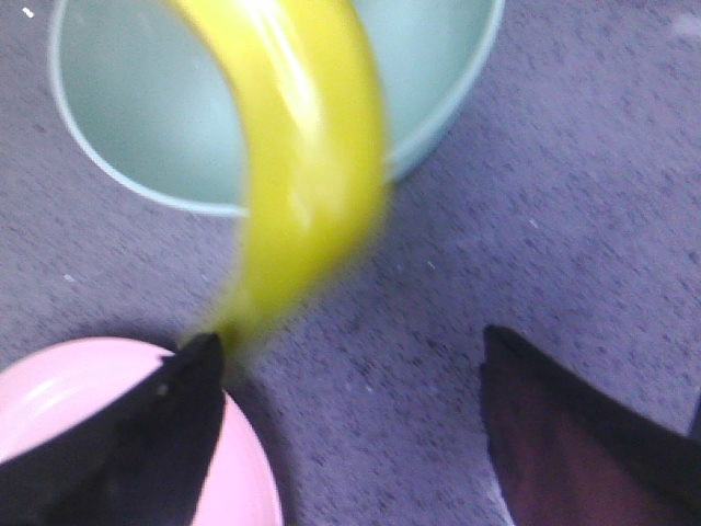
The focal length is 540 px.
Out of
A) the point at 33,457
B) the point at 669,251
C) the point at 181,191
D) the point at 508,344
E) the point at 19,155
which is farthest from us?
the point at 19,155

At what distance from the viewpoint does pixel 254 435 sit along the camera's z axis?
0.246 m

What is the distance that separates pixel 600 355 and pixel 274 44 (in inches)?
8.50

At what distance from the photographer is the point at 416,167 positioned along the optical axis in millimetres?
290

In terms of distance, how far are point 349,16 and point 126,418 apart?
8.5 centimetres

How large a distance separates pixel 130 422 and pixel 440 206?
8.90 inches

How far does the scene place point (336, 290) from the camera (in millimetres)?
283

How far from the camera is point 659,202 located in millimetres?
264

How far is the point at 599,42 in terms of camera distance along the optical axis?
0.290 m

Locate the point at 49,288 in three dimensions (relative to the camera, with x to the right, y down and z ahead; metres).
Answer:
(-0.172, 0.027, 0.311)

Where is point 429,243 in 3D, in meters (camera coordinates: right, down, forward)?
(0.041, 0.001, 0.280)

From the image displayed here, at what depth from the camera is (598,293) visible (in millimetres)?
259

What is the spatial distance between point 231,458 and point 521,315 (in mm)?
156

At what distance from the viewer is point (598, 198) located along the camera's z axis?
27.0 centimetres

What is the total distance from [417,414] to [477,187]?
0.118m

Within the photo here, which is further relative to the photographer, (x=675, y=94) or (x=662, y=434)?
(x=675, y=94)

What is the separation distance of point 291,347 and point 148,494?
207 millimetres

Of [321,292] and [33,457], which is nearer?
[33,457]

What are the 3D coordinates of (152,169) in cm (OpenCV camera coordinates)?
(-8.5, -3.1, 23.2)

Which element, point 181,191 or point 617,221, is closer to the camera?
point 181,191

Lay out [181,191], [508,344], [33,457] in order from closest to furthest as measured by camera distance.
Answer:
[33,457] < [508,344] < [181,191]

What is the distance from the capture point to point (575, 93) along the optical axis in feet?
0.935

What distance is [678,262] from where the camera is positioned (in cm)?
25.6
